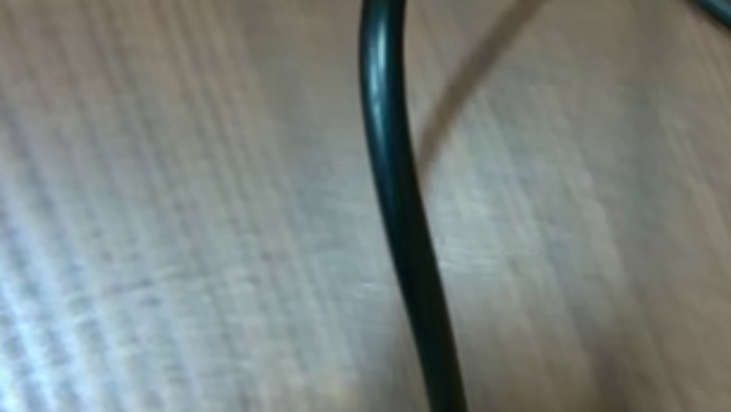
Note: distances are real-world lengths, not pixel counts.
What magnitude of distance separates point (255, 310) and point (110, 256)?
0.022 metres

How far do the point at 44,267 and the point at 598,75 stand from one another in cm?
8.3

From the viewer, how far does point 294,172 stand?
0.369 feet

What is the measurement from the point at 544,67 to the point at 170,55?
0.180ft

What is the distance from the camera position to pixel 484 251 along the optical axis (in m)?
0.107

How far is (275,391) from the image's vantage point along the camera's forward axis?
107 millimetres

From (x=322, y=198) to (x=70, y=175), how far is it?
0.118 ft

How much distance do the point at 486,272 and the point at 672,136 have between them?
34 millimetres

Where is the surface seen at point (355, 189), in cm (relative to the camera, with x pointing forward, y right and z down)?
(11.1, -0.1, -0.2)

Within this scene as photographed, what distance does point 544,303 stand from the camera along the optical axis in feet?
0.345

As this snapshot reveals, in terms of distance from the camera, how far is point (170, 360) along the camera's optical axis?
109mm

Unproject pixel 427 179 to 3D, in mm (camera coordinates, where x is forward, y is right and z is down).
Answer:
(110, 9, -4)

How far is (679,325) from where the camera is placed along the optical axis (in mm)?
102

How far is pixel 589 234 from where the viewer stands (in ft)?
0.349

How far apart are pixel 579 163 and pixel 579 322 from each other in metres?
0.023

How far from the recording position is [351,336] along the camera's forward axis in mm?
107

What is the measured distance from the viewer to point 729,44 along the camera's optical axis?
0.359ft

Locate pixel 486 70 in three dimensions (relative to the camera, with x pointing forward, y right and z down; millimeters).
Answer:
(113, 18, -20)
